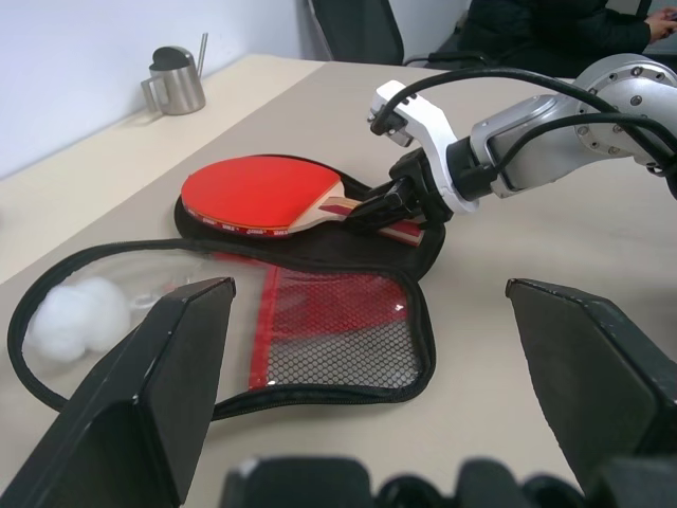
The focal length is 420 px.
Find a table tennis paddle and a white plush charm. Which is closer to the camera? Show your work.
Table tennis paddle: pixel (269, 196), depth ≈ 40.2 cm
White plush charm: pixel (83, 316), depth ≈ 28.2 cm
Depths: 28.2 < 40.2
Closer to the camera: white plush charm
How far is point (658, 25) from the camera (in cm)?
123.3
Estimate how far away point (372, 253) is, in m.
0.359
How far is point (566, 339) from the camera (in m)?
0.078
